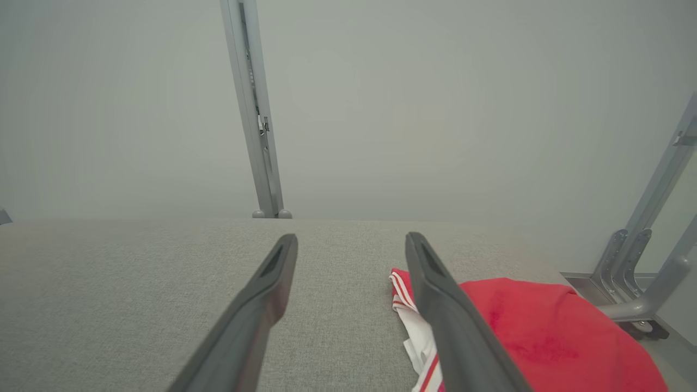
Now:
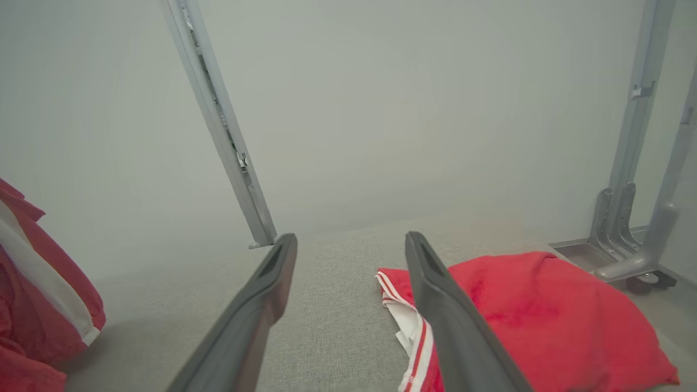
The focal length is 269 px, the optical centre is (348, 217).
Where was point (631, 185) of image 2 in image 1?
[648, 231]
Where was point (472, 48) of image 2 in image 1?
[527, 56]
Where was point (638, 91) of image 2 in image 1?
[678, 139]
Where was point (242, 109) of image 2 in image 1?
[274, 70]
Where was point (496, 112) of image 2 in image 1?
[534, 129]
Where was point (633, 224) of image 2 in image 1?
[639, 270]
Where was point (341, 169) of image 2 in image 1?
[363, 154]
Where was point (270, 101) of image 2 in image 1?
[304, 68]
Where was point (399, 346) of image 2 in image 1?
[405, 355]
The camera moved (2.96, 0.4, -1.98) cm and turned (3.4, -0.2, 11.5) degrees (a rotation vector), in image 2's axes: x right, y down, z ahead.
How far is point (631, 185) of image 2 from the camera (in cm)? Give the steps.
Match in image 1: (648, 231)
Lens distortion: too large to triangulate
Estimated depth: about 70.7 cm
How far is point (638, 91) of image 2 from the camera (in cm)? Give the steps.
Match in image 1: (678, 139)
Lens distortion: too large to triangulate
Estimated depth: about 60.5 cm
